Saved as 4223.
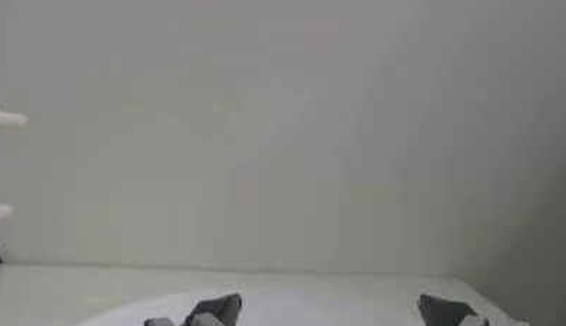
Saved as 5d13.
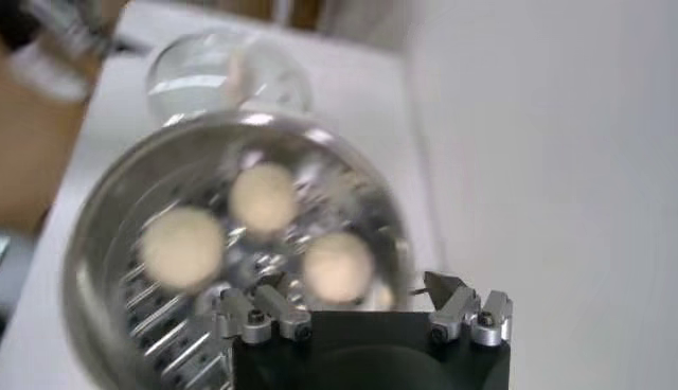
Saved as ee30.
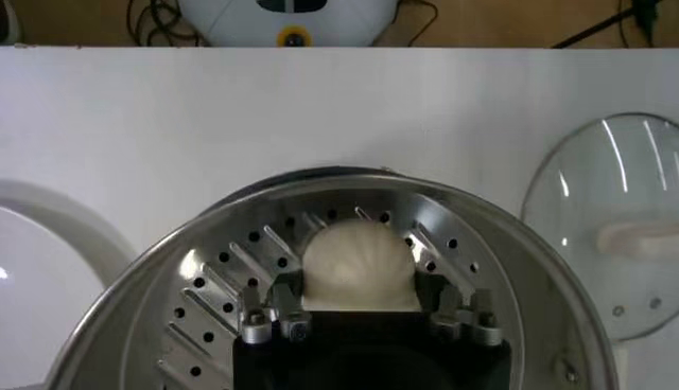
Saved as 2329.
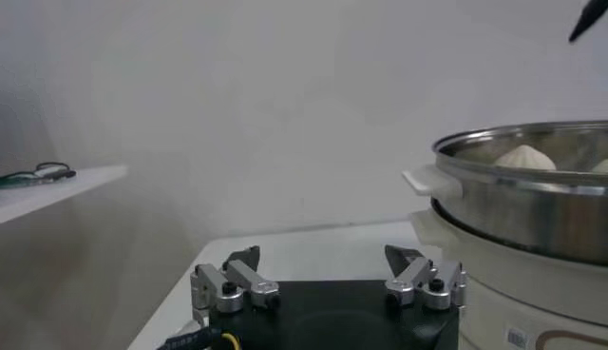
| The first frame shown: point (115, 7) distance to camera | 61.6 centimetres |
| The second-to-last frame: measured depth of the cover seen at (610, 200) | 42.8 centimetres |
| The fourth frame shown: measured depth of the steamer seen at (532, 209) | 25.3 centimetres |
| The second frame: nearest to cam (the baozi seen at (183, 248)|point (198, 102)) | The baozi seen at (183, 248) |
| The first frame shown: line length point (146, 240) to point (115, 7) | 30.2 centimetres |
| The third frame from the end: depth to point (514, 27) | 50.1 centimetres |
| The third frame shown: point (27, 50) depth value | 32.4 centimetres |
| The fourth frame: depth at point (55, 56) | 65.3 centimetres |
